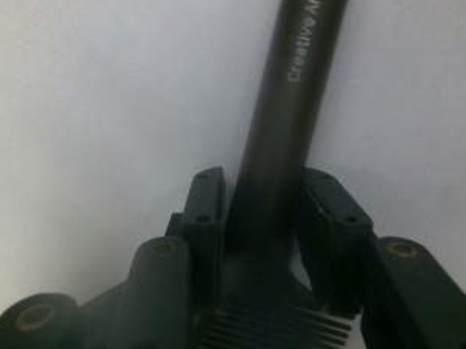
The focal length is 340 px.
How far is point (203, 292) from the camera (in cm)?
7.0
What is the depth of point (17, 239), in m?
0.12
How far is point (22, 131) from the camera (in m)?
0.12
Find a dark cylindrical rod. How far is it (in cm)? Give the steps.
Location: (300, 53)
Edges: (255, 112), (313, 126)
Apparent size = √((313 − 255)² + (126 − 112)²) = 60 px
Physical size ≈ 1.5 cm
Depth = focal length × physical size / apparent size = 340 × 1.5 / 60 = 8.5 cm
